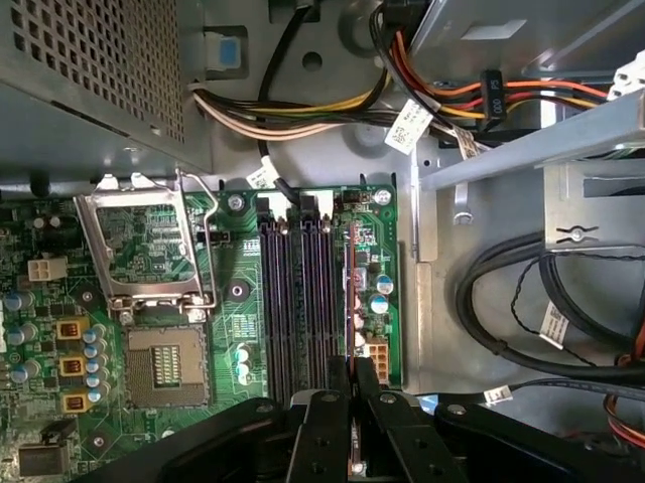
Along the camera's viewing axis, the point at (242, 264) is 198 millimetres out.
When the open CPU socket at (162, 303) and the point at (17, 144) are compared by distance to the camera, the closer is the point at (17, 144).
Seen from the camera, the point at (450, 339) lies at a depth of 218 millimetres.
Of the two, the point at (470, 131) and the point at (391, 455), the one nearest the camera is the point at (391, 455).
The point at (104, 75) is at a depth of 103 millimetres.
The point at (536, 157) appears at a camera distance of 95 millimetres.
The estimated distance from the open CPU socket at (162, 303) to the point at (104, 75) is 117 millimetres.
